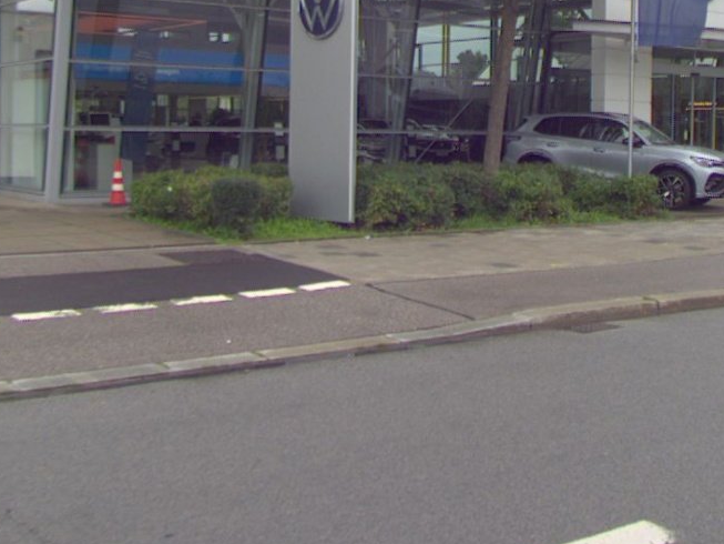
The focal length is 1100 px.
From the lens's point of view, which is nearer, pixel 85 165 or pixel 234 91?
pixel 85 165

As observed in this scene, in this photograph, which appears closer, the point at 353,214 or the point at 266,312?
the point at 266,312

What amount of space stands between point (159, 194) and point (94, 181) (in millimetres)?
4300

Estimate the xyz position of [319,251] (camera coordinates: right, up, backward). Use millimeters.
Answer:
(-492, 243, -12973)

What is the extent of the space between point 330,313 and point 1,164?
12.9m

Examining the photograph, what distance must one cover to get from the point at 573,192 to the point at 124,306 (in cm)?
1128

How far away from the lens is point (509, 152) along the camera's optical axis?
2162 cm

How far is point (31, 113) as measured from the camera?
68.2ft

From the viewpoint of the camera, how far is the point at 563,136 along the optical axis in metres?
21.0

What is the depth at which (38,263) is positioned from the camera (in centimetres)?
1141

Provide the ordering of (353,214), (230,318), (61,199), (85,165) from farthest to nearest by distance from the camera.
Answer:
(85,165) > (61,199) > (353,214) > (230,318)

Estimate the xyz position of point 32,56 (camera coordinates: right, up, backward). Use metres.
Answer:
(-6.24, 3.92, -20.64)

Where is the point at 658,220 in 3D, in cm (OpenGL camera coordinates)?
(475, 80, -1759)

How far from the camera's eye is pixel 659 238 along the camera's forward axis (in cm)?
1530

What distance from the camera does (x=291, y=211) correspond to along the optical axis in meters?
15.8

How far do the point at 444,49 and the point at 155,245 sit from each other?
42.2 m

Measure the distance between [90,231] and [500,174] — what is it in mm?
6447

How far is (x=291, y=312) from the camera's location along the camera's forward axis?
9653 millimetres

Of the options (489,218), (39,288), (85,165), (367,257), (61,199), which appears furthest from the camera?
(85,165)

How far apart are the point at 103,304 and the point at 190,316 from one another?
0.85 metres

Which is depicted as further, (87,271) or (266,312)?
(87,271)

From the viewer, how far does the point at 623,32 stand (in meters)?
22.0

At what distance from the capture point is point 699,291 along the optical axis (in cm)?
1115
